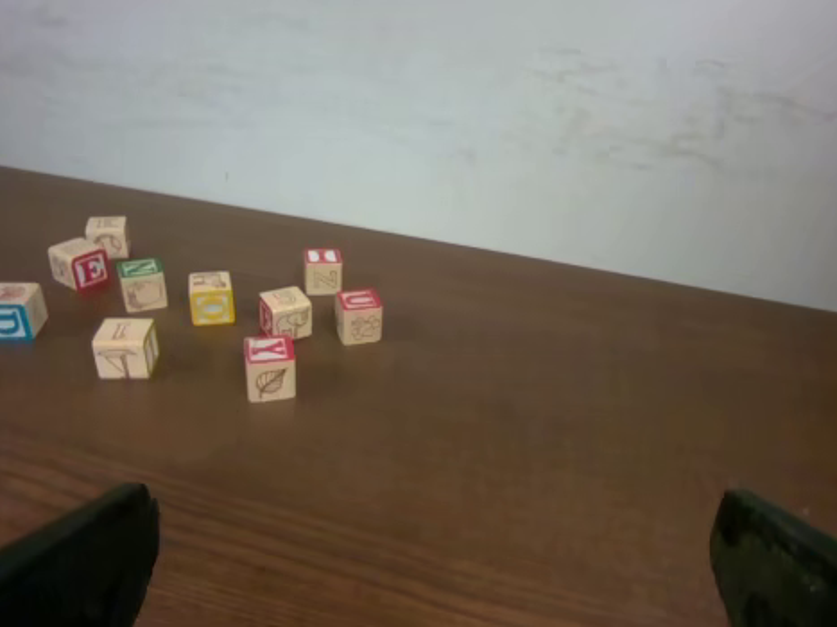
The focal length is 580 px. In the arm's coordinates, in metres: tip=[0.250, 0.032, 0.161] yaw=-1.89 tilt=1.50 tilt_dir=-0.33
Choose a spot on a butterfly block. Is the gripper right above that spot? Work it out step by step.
Butterfly block: pixel (267, 350)
Spot straight below the gripper: below the picture
Offset right in the picture ~ -0.093 m
Offset up in the picture ~ 0.246 m
Picture right, in the arm's axes = (cos(yaw), sin(yaw)) = (cos(-1.89), sin(-1.89)) = (-0.314, -0.949)
Picture up, in the arm's axes = (-sin(yaw), cos(yaw)) = (0.949, -0.314)
Move = offset right * picture right + offset up * picture up = -0.093 * (-0.314, -0.949) + 0.246 * (0.949, -0.314) = (0.263, 0.011) m
New position = tip + move = (0.250, 0.032) + (0.263, 0.011) = (0.513, 0.043) m
Distance to move = sqrt(0.263**2 + 0.011**2) = 0.263 m
Lined up (within 0.02 m)? 0.263 >= 0.02, so no
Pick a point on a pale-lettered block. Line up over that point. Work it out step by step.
Pale-lettered block: pixel (124, 343)
Spot straight below the gripper: below the picture
Offset right in the picture ~ -0.182 m
Offset up in the picture ~ 0.243 m
Picture right, in the arm's axes = (cos(yaw), sin(yaw)) = (cos(-1.89), sin(-1.89)) = (-0.314, -0.949)
Picture up, in the arm's axes = (-sin(yaw), cos(yaw)) = (0.949, -0.314)
Move = offset right * picture right + offset up * picture up = -0.182 * (-0.314, -0.949) + 0.243 * (0.949, -0.314) = (0.288, 0.096) m
New position = tip + move = (0.250, 0.032) + (0.288, 0.096) = (0.538, 0.128) m
Distance to move = sqrt(0.288**2 + 0.096**2) = 0.304 m
Lined up before the move (within 0.02 m)? 0.304 >= 0.02, so no
